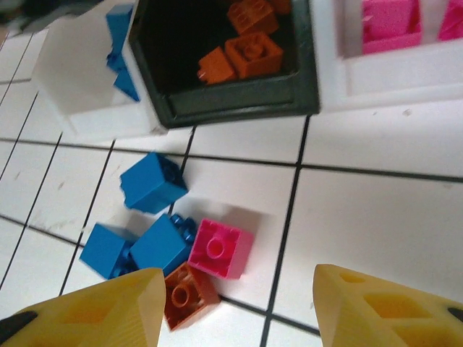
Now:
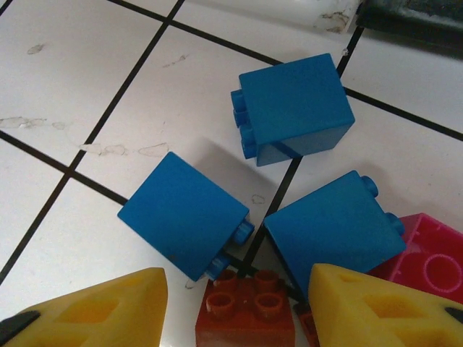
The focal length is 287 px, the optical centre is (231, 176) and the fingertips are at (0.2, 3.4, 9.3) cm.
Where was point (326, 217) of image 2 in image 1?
[154, 241]
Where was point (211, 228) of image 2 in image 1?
[110, 257]
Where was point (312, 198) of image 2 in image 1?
[147, 233]
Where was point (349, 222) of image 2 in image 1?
[163, 241]
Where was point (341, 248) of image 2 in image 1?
[159, 254]
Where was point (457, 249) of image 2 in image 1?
[223, 233]
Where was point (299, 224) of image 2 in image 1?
[143, 247]
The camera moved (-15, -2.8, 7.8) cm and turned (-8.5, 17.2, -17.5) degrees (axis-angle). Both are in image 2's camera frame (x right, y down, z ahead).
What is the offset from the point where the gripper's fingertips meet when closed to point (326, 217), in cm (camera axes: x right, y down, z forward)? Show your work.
In image 1: (154, 241)
Lens distortion: small
Corrected for the turn = (154, 241) rotated by (8.5, -17.2, 17.5) degrees = (41, 160)
Parallax in x = 41 - 326 = -285 px
Pixels from centre = 41 - 231 = -190 px
Depth = (focal length * move right - pixels from centre * move ahead) / parallax = (287 * (-15) - (-190) * 7.8) / (-285) = (-4305 - (-1482)) / (-285) = -2823 / (-285) = 9.9 cm
Right of the camera = (x - centre x) * depth / focal length = (326 - 231) * 9.9 / 287 = 3.3 cm
Down from the camera = (y - centre y) * depth / focal length = (217 - 176) * 9.9 / 287 = 1.4 cm
From the fingertips = (right, down, depth) - fingertips = (3.3, 1.4, 9.9) - (0.2, 3.4, 9.3) = (3.1, -2.0, 0.6) cm
If I closed now, would that point be between the fingertips? maybe
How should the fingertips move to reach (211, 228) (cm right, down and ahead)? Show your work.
In image 1: (110, 257)
Lens distortion: small
Corrected for the turn = (110, 257) rotated by (8.5, -17.2, 17.5) degrees = (-22, 163)
Parallax in x = -22 - 211 = -233 px
Pixels from centre = -22 - 231 = -253 px
Depth = (focal length * move right - pixels from centre * move ahead) / parallax = (287 * (-15) - (-253) * 7.8) / (-233) = (-4305 - (-1973.4)) / (-233) = -2331.6 / (-233) = 10.0 cm
Right of the camera = (x - centre x) * depth / focal length = (211 - 231) * 10.0 / 287 = -0.7 cm
Down from the camera = (y - centre y) * depth / focal length = (228 - 176) * 10.0 / 287 = 1.8 cm
From the fingertips = (right, down, depth) - fingertips = (-0.7, 1.8, 10.0) - (0.2, 3.4, 9.3) = (-0.9, -1.6, 0.7) cm
If I closed now, would that point be between the fingertips? maybe
